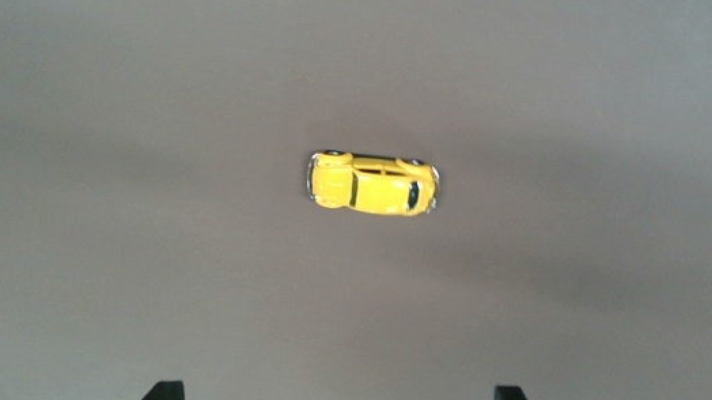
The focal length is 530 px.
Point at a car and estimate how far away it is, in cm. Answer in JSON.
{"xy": [372, 182], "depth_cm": 43.0}
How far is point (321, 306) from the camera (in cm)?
51.1
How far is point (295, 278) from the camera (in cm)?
50.1
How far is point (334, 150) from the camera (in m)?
0.457
